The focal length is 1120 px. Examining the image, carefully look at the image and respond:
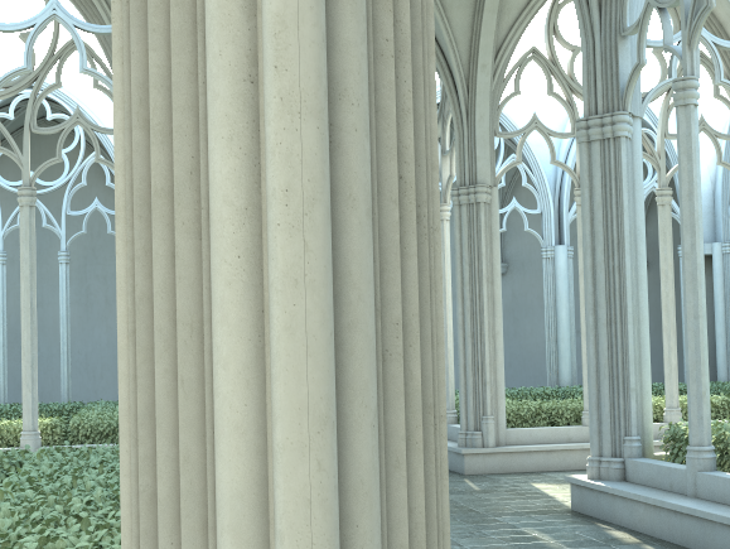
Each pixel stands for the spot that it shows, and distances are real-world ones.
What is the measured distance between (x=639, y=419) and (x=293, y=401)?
9.76 m

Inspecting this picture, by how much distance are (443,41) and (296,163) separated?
14373mm

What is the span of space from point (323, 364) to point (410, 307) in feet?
1.09

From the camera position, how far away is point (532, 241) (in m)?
29.8

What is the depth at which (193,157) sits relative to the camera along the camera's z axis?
227 centimetres

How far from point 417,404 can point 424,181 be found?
483 millimetres

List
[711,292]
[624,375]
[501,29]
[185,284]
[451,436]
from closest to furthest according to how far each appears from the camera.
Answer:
[185,284] → [624,375] → [501,29] → [451,436] → [711,292]

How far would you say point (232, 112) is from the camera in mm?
2191

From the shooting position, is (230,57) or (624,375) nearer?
(230,57)

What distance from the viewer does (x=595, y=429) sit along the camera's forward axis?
37.5 feet

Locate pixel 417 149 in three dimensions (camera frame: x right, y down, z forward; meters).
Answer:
(0.11, -0.27, 2.44)

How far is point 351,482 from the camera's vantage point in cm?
217

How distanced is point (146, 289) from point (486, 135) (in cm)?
1412

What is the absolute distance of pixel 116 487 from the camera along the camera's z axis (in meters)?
6.64

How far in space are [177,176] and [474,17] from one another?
14.1 metres

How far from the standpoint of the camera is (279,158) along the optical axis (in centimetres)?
212

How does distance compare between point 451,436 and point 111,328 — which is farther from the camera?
point 111,328

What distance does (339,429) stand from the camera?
2177 millimetres

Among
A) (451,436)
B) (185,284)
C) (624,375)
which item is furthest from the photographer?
(451,436)

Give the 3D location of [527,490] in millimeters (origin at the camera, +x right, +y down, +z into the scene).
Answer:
(1974, 2622, 13578)

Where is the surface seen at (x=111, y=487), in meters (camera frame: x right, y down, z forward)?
(-1.52, 1.27, 6.61)

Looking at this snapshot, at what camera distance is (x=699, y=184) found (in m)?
10.1

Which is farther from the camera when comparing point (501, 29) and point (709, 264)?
point (709, 264)
